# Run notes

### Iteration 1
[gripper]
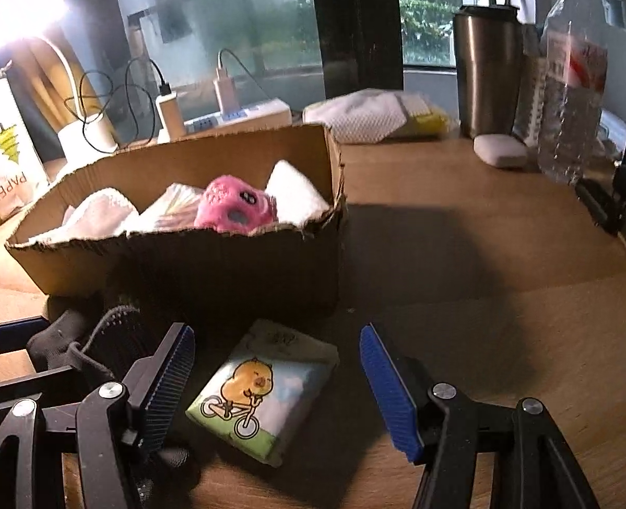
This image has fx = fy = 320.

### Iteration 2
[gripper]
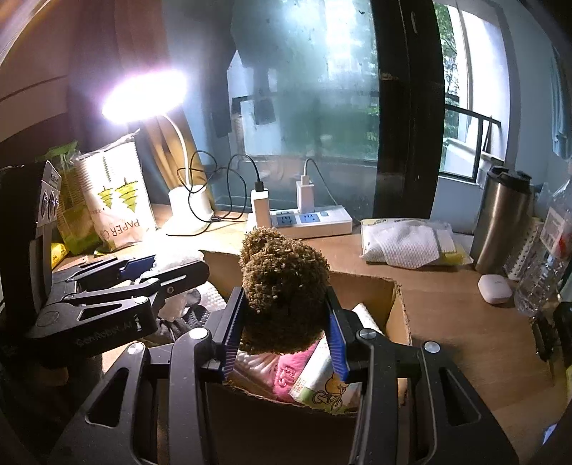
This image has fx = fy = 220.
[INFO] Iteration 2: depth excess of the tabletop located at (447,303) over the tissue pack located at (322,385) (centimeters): 9.6
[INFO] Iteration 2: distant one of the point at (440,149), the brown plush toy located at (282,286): point at (440,149)
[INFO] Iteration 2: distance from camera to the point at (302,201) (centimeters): 40.6
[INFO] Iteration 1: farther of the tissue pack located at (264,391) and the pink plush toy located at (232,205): pink plush toy
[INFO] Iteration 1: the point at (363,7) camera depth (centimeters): 39.2
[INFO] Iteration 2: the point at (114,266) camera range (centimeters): 14.7
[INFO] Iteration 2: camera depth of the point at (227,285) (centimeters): 25.9
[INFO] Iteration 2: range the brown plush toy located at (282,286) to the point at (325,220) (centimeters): 29.9
